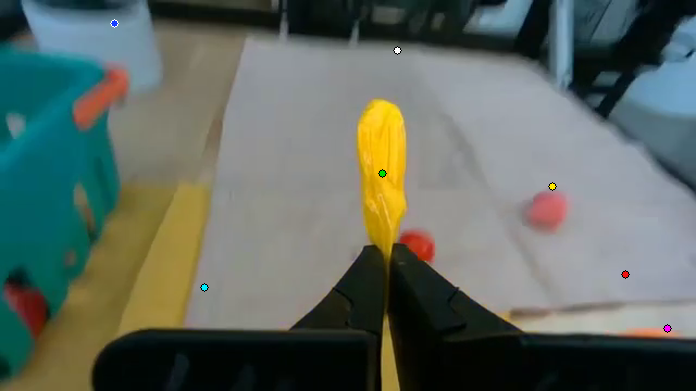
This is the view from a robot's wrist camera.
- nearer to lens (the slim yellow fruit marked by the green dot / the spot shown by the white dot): The slim yellow fruit marked by the green dot.
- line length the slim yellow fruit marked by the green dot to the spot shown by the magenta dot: 26.2 centimeters.
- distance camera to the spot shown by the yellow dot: 33.5 centimeters.
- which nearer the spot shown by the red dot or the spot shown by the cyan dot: The spot shown by the cyan dot.
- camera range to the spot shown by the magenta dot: 23.3 centimeters.
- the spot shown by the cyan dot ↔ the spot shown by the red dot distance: 29.9 centimeters.
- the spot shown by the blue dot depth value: 31.0 centimeters.
